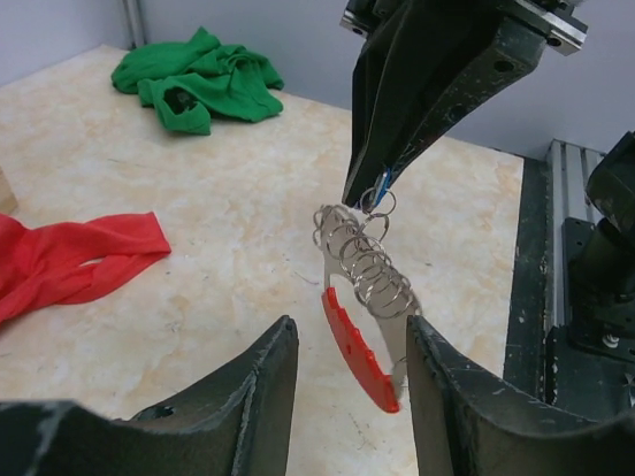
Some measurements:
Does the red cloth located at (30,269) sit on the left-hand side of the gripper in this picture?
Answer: yes
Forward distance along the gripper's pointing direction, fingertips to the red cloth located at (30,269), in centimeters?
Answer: Approximately 15.3 cm.
